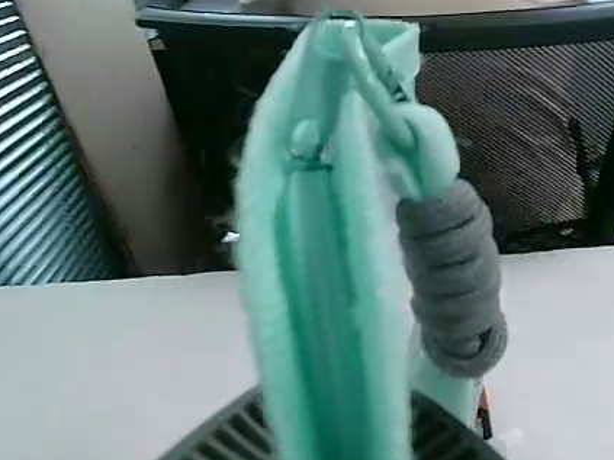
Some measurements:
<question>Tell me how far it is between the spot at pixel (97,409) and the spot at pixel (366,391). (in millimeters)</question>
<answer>The straight-line distance between the spot at pixel (97,409) and the spot at pixel (366,391) is 326 mm.</answer>
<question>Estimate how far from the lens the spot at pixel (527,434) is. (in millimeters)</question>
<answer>The spot at pixel (527,434) has a depth from the camera of 341 mm.</answer>
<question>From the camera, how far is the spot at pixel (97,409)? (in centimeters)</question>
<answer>In camera coordinates, the spot at pixel (97,409) has a depth of 38.2 cm.</answer>
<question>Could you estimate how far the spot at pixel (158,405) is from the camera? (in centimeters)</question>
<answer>The depth of the spot at pixel (158,405) is 38.0 cm.</answer>
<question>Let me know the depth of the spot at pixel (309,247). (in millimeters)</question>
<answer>Seen from the camera, the spot at pixel (309,247) lies at a depth of 94 mm.</answer>
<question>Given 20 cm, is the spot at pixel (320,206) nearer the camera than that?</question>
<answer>yes</answer>
